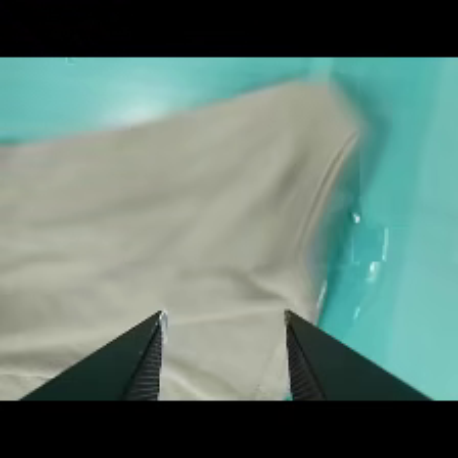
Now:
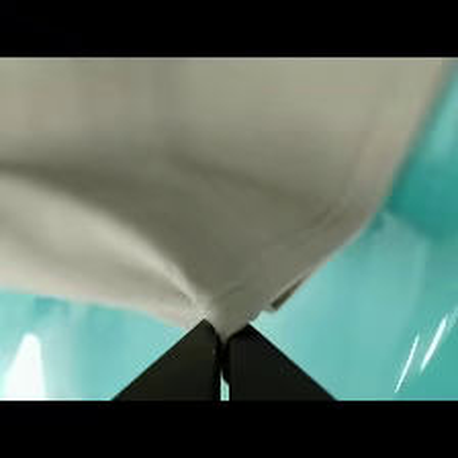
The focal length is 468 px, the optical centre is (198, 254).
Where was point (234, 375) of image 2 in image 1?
on the gripper
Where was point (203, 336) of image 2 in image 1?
on the gripper
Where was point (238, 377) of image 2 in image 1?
on the gripper
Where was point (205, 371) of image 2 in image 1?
on the gripper
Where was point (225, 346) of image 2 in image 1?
on the gripper
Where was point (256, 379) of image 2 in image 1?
on the gripper
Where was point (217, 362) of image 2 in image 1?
on the gripper
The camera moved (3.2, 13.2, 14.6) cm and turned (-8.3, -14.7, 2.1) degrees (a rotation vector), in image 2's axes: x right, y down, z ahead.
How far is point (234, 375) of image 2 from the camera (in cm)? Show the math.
Match in image 1: it moves with the camera, so can't triangulate
Estimated depth ≈ 12.0 cm
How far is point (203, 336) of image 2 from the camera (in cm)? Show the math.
Match in image 1: it moves with the camera, so can't triangulate
Estimated depth ≈ 14.2 cm
